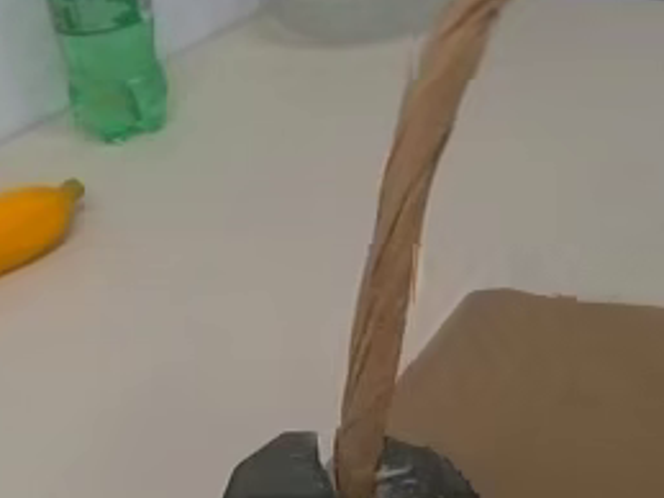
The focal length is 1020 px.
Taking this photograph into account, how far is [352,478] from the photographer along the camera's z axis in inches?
3.10

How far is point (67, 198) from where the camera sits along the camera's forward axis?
1.737 ft

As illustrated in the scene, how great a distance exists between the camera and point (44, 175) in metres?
0.603

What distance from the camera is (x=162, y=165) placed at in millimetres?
601

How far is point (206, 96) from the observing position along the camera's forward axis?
2.261 ft

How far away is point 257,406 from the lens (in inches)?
15.19

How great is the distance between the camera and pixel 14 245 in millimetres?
499
